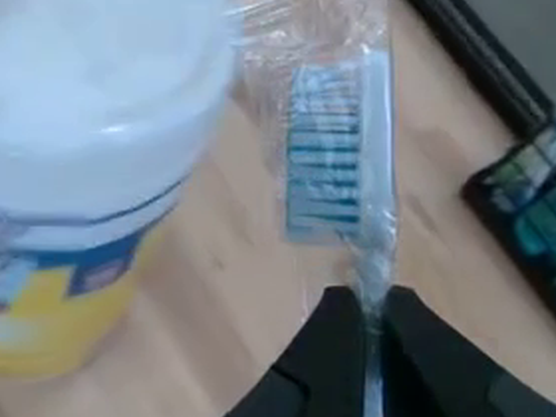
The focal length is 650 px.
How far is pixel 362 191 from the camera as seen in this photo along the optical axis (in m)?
0.108

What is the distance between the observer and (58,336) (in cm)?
26.9

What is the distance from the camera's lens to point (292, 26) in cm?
11.9

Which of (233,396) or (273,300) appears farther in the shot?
(273,300)

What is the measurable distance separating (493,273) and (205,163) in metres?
0.223

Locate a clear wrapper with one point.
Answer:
(328, 143)

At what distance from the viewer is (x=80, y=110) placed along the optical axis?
0.160m

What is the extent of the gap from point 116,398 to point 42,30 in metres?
0.225

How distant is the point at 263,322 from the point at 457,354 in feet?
1.023

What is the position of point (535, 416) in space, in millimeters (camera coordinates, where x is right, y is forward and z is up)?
(25, 63, -21)

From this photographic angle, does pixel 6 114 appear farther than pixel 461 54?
No

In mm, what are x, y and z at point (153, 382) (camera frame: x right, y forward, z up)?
(-65, 345, -92)

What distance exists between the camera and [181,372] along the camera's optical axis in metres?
0.353

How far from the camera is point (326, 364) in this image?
7.6 cm

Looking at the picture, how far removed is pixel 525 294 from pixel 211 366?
0.246 m

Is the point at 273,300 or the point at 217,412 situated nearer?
the point at 217,412

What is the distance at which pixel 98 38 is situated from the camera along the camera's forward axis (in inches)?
6.52

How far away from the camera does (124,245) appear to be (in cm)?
21.6
